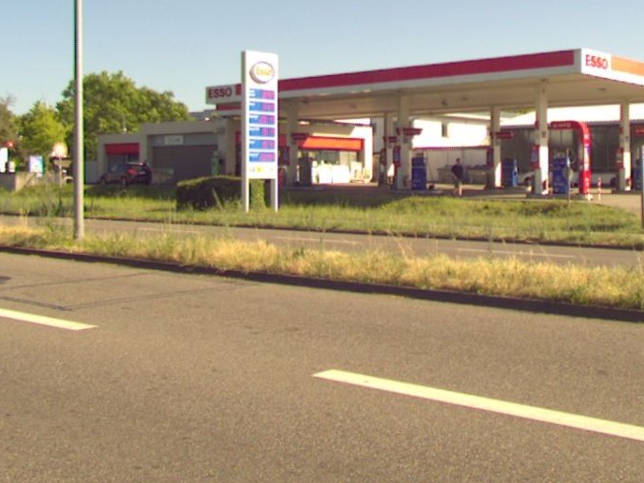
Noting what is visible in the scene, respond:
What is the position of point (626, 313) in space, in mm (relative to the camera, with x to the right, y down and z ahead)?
(2934, 665, 8991)

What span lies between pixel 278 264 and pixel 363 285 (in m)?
1.78

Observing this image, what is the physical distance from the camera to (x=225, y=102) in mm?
51163

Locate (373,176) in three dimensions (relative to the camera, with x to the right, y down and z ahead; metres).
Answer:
(4.05, -4.96, 72.55)

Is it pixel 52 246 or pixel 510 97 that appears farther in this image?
pixel 510 97

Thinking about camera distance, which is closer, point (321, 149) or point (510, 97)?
point (510, 97)

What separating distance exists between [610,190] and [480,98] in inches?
640

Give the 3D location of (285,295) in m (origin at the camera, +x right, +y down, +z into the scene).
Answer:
(-0.43, 0.61, 11.14)

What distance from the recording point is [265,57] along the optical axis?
38.1 metres

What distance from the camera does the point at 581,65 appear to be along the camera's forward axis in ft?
120

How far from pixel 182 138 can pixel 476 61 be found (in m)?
29.7

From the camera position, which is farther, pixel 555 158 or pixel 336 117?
pixel 336 117

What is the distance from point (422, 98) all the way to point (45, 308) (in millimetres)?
37668

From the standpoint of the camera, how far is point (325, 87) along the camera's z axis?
4606 cm

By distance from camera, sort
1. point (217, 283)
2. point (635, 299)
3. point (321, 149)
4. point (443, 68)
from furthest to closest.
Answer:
1. point (321, 149)
2. point (443, 68)
3. point (217, 283)
4. point (635, 299)

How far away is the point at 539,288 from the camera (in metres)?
9.92

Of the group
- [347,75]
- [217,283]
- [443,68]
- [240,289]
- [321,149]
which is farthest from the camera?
[321,149]

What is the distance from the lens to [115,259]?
584 inches

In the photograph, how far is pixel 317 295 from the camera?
11.0 meters

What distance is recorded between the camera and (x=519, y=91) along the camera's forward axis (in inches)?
1681

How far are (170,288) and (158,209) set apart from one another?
103ft

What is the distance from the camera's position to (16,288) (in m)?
12.1

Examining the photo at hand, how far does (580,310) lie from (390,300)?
2.22 m
